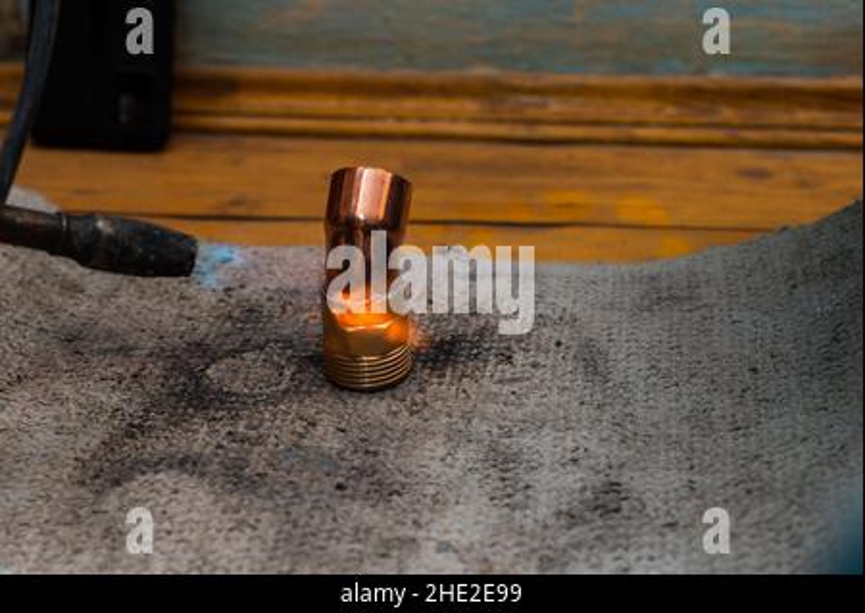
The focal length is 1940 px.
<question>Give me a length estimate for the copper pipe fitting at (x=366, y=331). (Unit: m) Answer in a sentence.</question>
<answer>The overall length of the copper pipe fitting at (x=366, y=331) works out to 0.063 m.</answer>
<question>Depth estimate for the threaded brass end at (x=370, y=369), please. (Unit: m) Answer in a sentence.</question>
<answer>The camera is separated from the threaded brass end at (x=370, y=369) by 0.554 m.</answer>
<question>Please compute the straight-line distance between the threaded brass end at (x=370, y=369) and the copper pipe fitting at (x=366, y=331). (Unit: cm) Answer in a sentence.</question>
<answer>The 3D distance between the threaded brass end at (x=370, y=369) and the copper pipe fitting at (x=366, y=331) comes to 1.3 cm.</answer>
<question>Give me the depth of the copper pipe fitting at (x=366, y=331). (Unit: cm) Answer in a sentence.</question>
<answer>The copper pipe fitting at (x=366, y=331) lies at roughly 54.8 cm from the camera.</answer>
